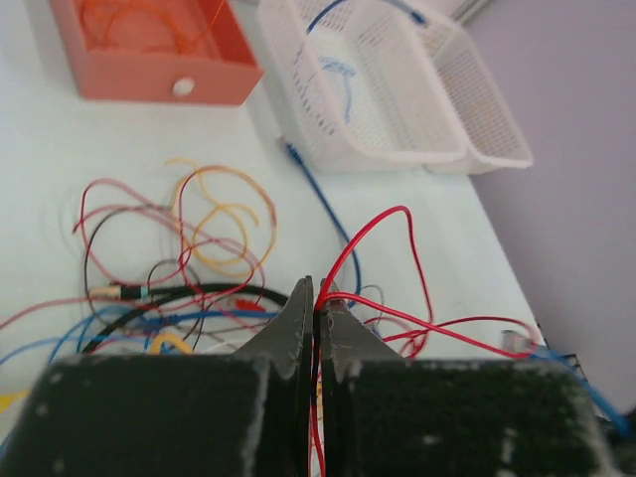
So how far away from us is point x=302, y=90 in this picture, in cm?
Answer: 48.4 cm
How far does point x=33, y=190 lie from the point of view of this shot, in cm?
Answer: 32.1 cm
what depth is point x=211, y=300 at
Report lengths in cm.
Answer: 37.1 cm
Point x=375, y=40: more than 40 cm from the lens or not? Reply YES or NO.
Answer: YES
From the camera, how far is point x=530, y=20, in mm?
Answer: 749 mm
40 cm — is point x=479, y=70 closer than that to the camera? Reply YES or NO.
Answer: NO
